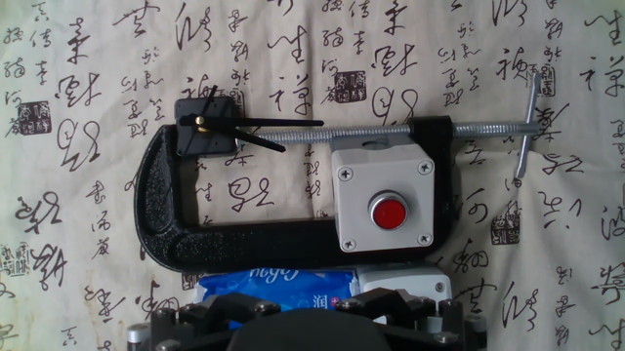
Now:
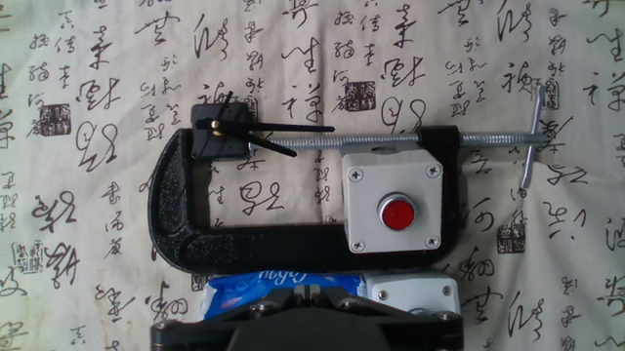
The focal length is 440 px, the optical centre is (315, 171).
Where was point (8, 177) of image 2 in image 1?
out of view
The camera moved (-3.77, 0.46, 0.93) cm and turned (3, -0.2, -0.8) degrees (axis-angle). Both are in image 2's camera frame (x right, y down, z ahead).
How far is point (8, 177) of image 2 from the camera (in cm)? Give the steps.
In image 1: out of view, so can't triangulate
Depth by eye ~ 41.0 cm
